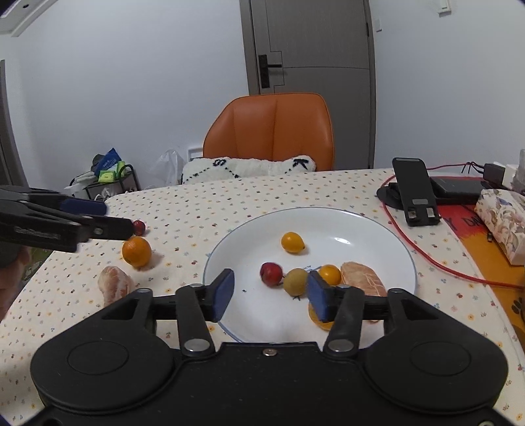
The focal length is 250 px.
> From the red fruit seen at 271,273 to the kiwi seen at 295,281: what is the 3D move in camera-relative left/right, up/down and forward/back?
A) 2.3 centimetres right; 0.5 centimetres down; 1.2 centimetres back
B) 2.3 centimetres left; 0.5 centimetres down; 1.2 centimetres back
A
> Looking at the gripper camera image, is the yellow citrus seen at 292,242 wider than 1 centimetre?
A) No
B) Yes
B
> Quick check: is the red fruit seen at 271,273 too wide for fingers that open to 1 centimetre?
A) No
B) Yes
B
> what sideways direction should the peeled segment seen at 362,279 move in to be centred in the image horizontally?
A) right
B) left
B
